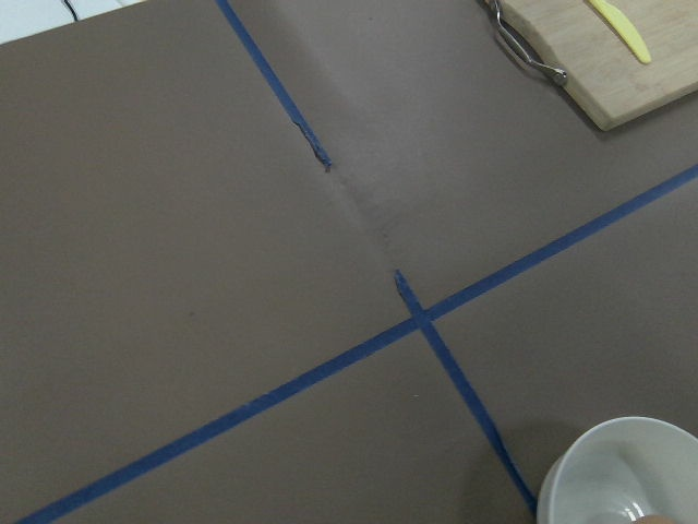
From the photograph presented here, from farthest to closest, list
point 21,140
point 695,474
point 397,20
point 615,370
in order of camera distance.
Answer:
1. point 397,20
2. point 21,140
3. point 615,370
4. point 695,474

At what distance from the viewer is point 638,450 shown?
0.320 m

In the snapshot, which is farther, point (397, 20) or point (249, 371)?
point (397, 20)

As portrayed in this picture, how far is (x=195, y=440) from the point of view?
1.049ft

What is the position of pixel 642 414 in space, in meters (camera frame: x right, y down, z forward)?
(0.202, 0.103, 0.348)

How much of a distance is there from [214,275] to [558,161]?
30.0 centimetres

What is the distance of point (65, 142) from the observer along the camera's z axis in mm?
404

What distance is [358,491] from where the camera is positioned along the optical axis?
31.4cm

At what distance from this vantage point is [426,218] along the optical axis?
1.309 ft

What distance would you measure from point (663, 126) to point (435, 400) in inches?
13.16

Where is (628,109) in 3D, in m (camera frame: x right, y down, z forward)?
(0.245, -0.136, 0.444)

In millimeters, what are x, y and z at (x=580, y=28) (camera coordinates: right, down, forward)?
(221, -226, 484)

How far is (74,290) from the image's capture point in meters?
0.354

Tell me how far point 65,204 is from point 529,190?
1.193ft

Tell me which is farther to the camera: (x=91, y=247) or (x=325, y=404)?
(x=91, y=247)

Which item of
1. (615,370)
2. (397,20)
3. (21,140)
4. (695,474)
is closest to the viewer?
(695,474)

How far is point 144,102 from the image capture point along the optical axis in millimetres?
426

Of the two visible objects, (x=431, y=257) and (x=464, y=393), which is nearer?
(x=464, y=393)

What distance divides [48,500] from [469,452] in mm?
259

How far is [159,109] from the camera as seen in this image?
1.392 feet

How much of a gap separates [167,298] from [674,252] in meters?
0.391

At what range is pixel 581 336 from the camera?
368 millimetres

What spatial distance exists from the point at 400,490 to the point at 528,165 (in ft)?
0.911
